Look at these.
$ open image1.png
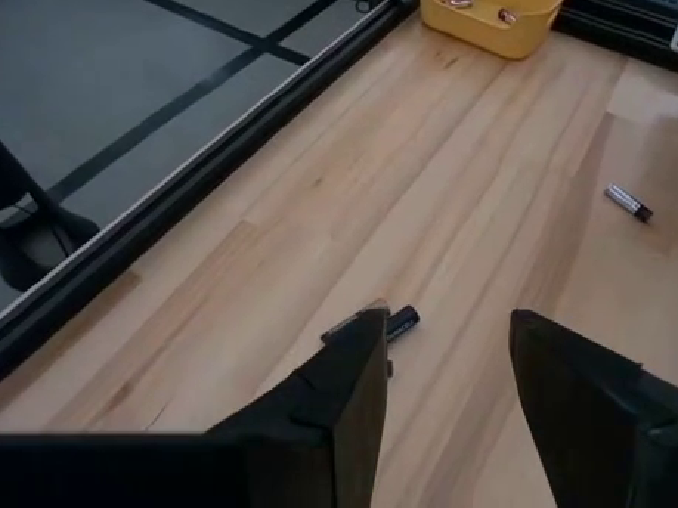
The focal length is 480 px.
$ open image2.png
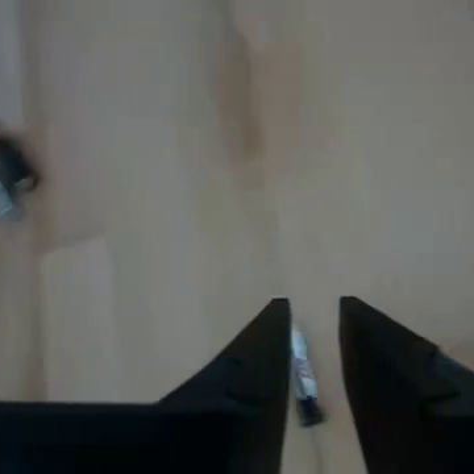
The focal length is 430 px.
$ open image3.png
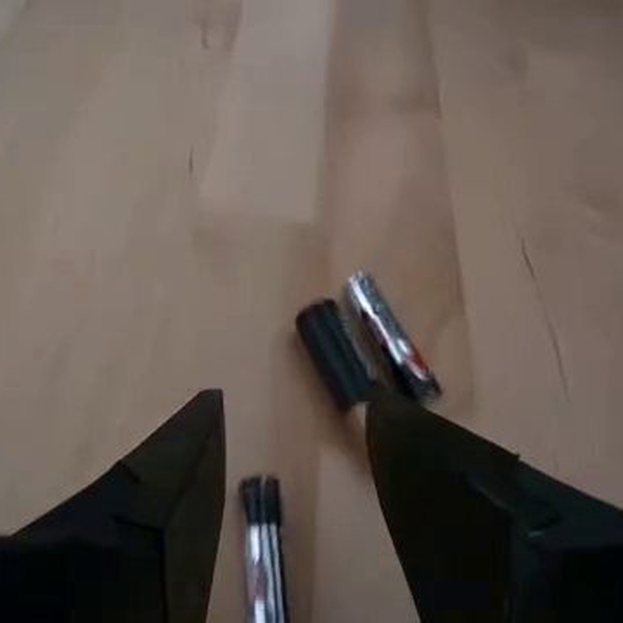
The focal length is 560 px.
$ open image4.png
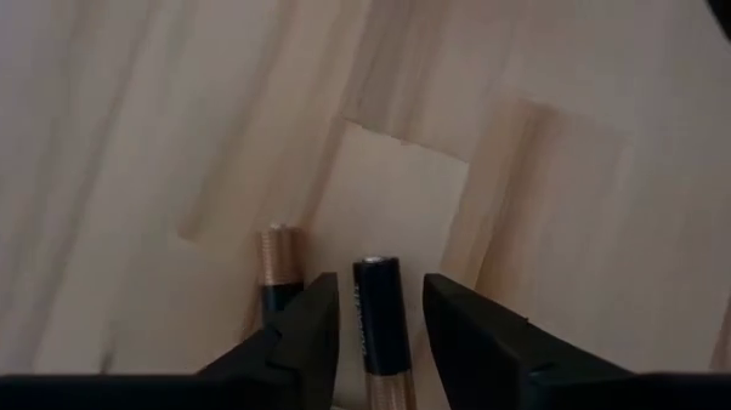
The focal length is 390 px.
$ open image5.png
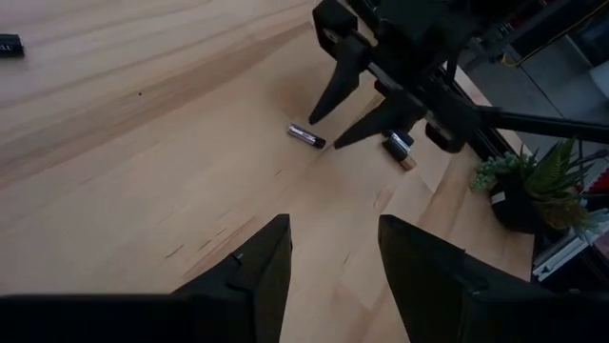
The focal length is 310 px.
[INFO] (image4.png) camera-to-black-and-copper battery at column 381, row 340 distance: 113 mm
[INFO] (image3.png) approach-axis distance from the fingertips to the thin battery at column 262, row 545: 10 mm
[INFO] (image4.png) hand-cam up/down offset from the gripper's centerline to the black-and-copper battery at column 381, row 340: Down by 15 mm
